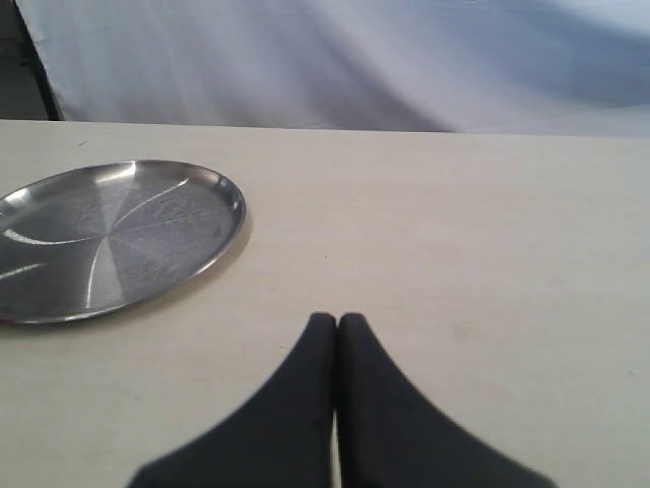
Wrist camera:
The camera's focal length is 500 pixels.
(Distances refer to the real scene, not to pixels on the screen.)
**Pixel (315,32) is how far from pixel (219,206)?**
15.2 inches.

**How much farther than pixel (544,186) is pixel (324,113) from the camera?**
12.2 inches.

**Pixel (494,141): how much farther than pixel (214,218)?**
5.7 inches.

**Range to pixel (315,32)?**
29.4 inches.

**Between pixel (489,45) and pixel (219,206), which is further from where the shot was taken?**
Pixel (489,45).

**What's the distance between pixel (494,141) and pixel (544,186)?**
4.7 inches.

